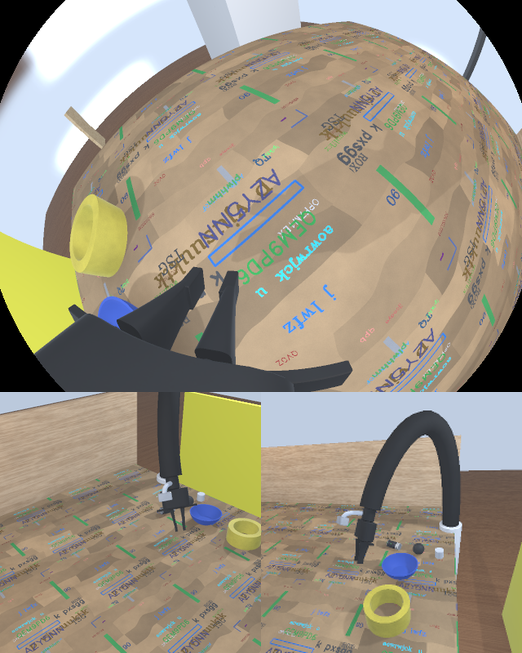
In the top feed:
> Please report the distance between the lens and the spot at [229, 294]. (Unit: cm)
Depth: 7.7 cm.
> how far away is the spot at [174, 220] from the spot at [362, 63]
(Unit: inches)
Around 16.8 in.
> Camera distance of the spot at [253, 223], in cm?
I'd estimate 14.7 cm.
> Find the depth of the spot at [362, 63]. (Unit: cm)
I'd say 23.4 cm.
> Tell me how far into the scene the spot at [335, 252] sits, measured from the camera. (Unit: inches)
I'd estimate 4.9 in.
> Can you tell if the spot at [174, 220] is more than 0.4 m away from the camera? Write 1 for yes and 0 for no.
0
